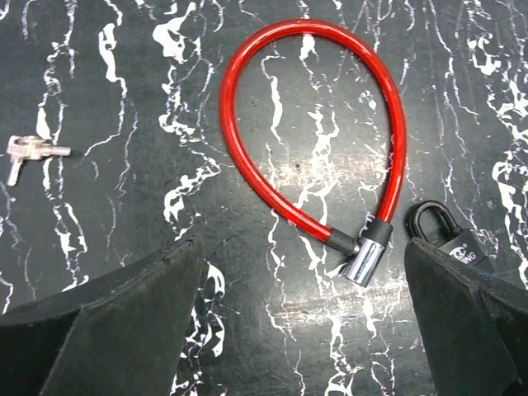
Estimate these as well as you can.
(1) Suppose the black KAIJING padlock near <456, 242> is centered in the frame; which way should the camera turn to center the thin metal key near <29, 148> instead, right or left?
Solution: left
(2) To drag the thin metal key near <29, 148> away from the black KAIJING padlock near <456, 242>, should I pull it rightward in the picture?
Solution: no
